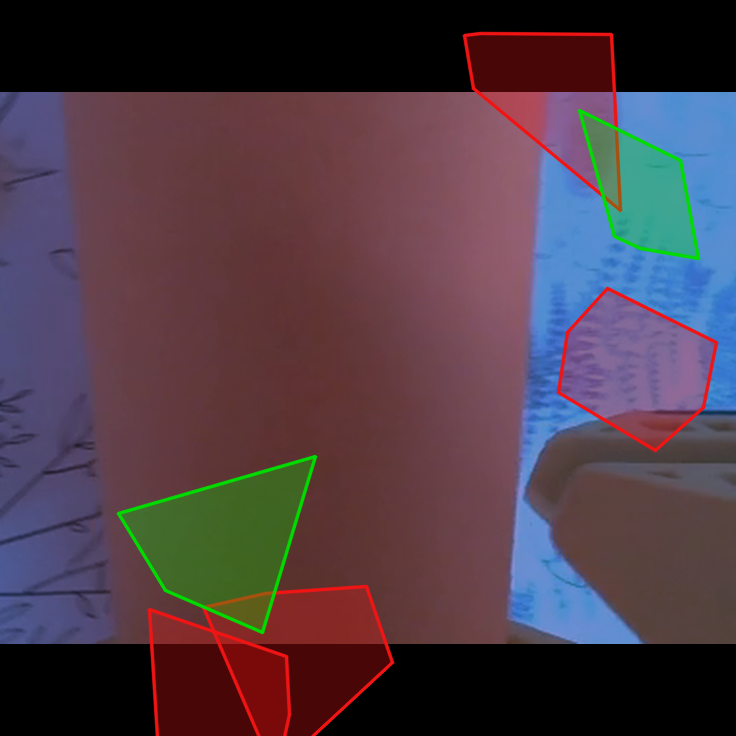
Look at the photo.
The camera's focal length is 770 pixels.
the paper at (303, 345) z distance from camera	4.5 centimetres.
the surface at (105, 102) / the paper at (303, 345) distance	1.9 centimetres.
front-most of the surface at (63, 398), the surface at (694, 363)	The surface at (63, 398).
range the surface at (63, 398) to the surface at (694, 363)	29.4 centimetres.
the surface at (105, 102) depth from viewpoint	4.4 centimetres.
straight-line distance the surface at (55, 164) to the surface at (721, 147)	27.9 centimetres.
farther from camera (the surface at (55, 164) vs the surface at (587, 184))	The surface at (587, 184).
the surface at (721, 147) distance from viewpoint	30.8 centimetres.
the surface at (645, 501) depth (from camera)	12.4 centimetres.
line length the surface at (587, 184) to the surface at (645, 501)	13.0 centimetres.
